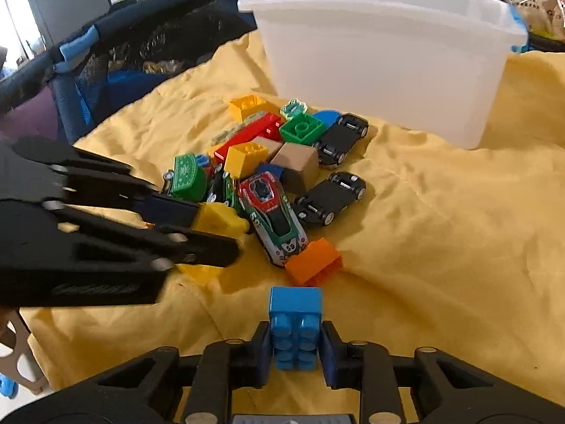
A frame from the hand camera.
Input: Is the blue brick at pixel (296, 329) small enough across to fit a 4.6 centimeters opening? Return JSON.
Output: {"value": true}
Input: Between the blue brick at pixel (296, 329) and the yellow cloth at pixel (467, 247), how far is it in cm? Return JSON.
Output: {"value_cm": 14.0}
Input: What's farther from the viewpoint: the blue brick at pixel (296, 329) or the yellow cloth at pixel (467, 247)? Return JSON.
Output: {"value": "yellow cloth"}
